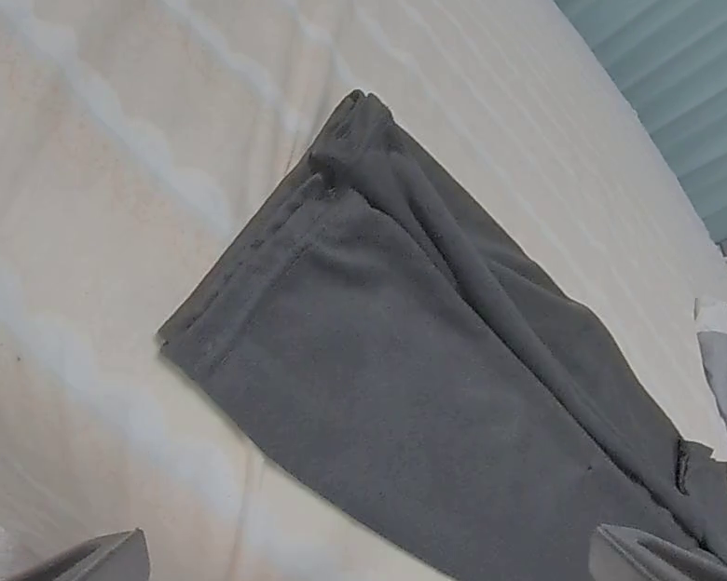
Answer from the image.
How far back from the lens is the spot at <24, 110>? No need to be exact.
14 centimetres
Which is at a greater distance from the camera, the spot at <226, 368> or the spot at <516, 540>?
the spot at <516, 540>
Judging from the image, how far is the spot at <50, 335> from the spot at <516, 540>? No need to be exact.
21 centimetres
The spot at <669, 433> is it farther from camera than the spot at <50, 335>? Reply YES or NO.
YES
